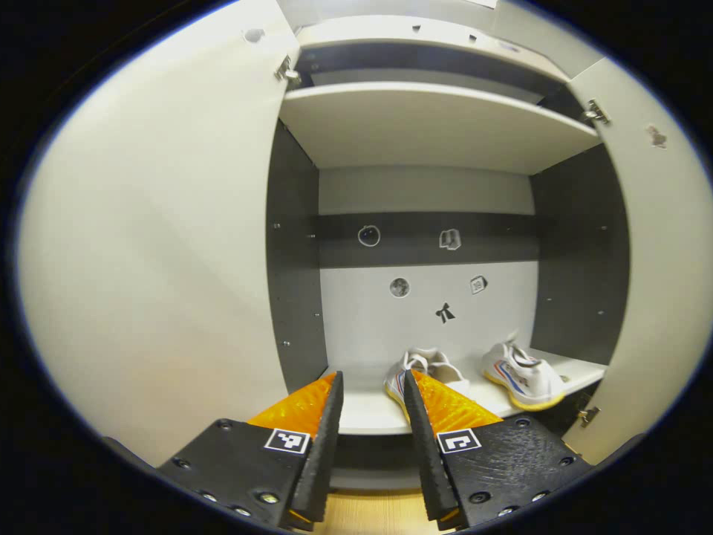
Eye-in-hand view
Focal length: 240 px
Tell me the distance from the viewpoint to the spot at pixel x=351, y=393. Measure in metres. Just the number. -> 0.320
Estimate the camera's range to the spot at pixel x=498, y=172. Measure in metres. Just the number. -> 0.401
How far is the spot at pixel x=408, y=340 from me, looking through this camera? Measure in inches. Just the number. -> 18.3
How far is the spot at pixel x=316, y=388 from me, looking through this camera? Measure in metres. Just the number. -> 0.128
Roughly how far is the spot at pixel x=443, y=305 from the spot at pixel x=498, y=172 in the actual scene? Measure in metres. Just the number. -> 0.345
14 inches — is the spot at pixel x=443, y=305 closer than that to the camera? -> no
